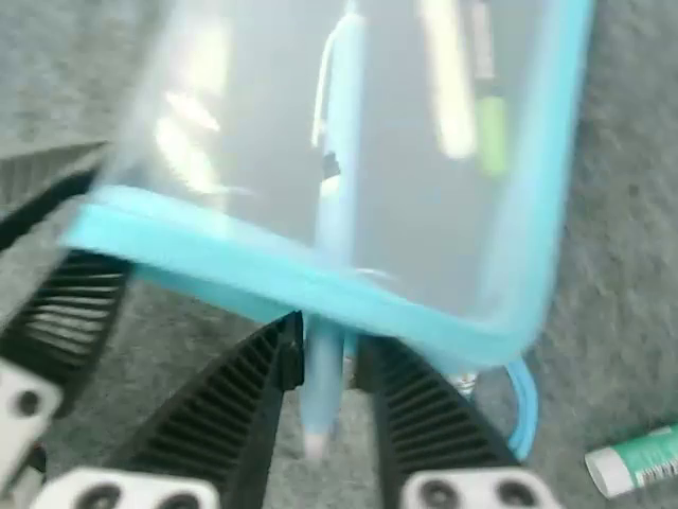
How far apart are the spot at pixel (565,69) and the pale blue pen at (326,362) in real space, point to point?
Approximately 14.7 cm
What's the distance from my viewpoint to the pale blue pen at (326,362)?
Approximately 13.2 cm
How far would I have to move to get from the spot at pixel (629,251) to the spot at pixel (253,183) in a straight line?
Approximately 17.0 cm
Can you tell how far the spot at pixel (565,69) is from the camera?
Approximately 18.7 cm
